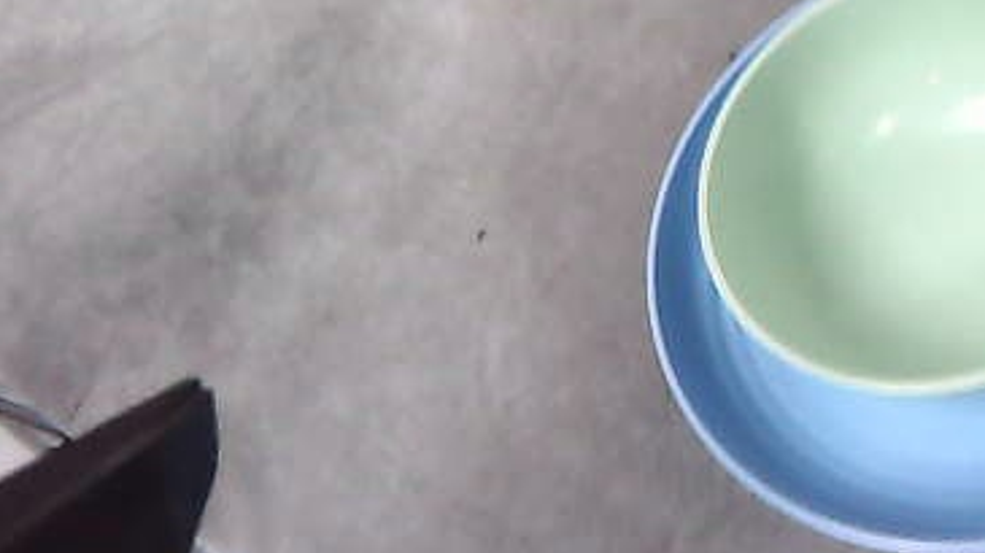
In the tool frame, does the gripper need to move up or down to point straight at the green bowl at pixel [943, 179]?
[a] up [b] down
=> b
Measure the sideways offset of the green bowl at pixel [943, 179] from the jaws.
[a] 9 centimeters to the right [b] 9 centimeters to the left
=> a
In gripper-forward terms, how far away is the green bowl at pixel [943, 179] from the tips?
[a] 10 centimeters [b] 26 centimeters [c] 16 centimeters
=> b
